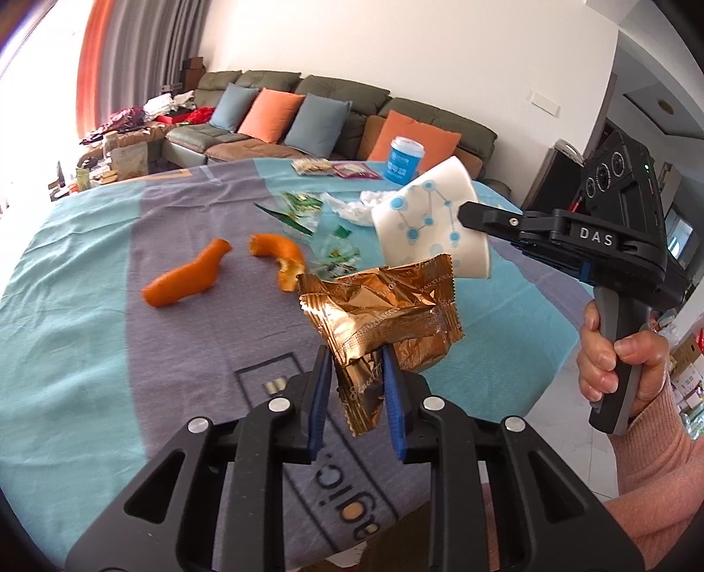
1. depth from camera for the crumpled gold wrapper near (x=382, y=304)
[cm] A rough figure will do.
About 13 centimetres from the camera.
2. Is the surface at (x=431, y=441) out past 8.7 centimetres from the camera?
No
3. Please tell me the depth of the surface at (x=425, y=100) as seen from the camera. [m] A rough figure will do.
The camera is 1.41 metres from the surface at (x=425, y=100).
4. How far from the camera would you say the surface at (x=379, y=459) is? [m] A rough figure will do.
I'd say 0.12 metres.
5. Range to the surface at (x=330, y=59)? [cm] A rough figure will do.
Maybe 153 centimetres.
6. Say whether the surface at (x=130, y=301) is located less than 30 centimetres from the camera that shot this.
Yes
